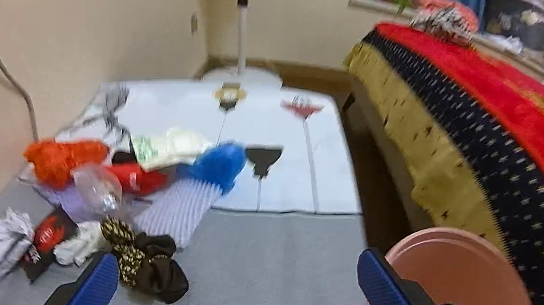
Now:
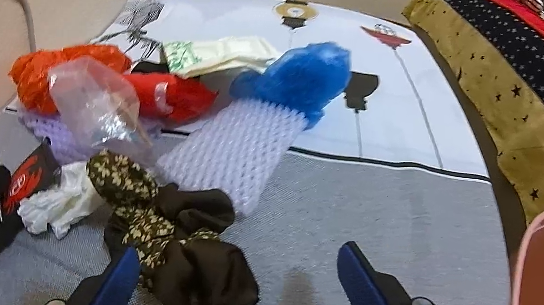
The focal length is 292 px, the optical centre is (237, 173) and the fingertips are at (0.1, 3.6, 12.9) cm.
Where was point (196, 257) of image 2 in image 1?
[156, 265]
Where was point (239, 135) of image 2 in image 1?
[179, 202]
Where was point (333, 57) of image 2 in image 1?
[233, 153]
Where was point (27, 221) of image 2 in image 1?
[59, 258]
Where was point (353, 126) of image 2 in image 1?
[256, 188]
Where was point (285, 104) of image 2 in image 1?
[208, 180]
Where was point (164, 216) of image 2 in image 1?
[139, 249]
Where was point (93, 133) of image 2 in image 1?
[98, 205]
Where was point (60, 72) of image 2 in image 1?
[77, 172]
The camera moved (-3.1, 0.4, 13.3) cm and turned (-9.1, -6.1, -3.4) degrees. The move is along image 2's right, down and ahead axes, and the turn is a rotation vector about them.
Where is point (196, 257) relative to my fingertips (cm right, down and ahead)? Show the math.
In image 1: (156, 265)
Lens distortion: too large to triangulate
Estimated depth ≈ 10.7 cm
Right of the camera ≈ -1.6 cm
Down from the camera ≈ 3.2 cm
From the fingertips = (right, down, depth) − fingertips = (-1.6, 3.2, 10.7) − (0.1, 3.6, 12.9) = (-1.7, -0.4, -2.2) cm
Would closing now pinch that exact spot? yes
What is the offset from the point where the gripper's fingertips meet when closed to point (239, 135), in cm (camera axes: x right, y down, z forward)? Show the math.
In image 1: (179, 202)
Lens distortion: too large to triangulate
Estimated depth ≈ 18.5 cm
Right of the camera = (x − centre x) × depth / focal length = (239 − 237) × 18.5 / 292 = 0.1 cm
Down from the camera = (y − centre y) × depth / focal length = (135 − 173) × 18.5 / 292 = -2.4 cm
From the fingertips = (right, down, depth) − fingertips = (0.1, -2.4, 18.5) − (0.1, 3.6, 12.9) = (0.0, -6.0, 5.6) cm
Would closing now pinch that exact spot? no
